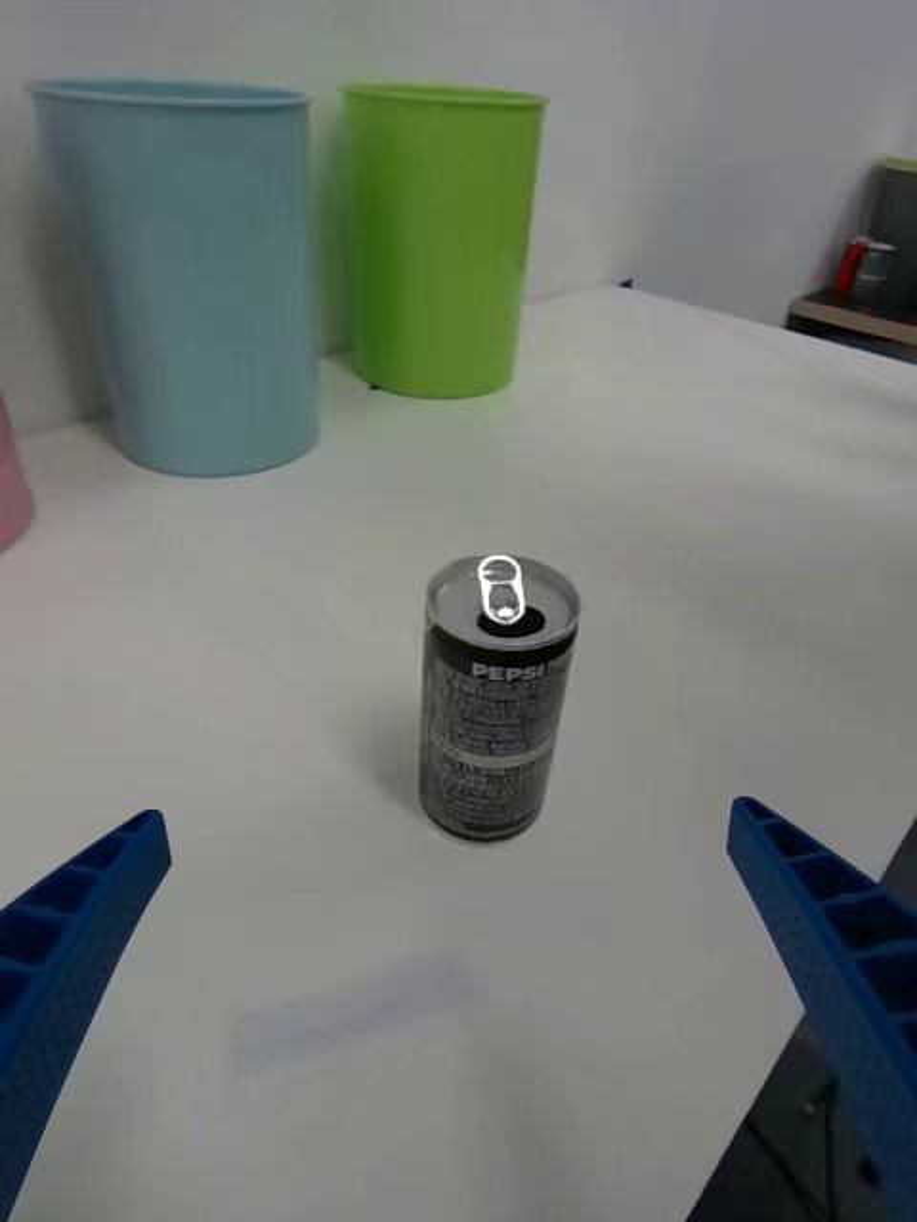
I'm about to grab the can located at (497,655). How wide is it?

4.9 centimeters.

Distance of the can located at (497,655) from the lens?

23.7 centimeters.

